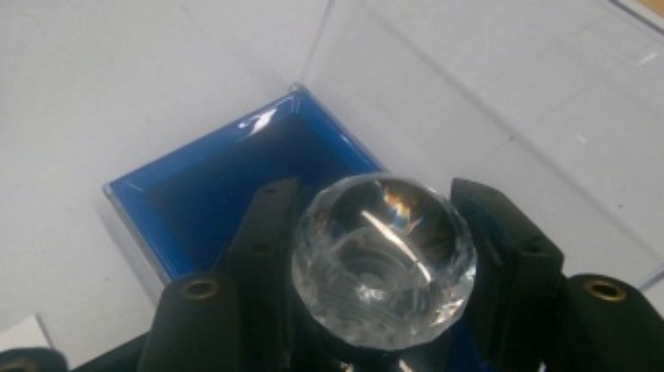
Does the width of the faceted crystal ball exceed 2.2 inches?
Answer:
no
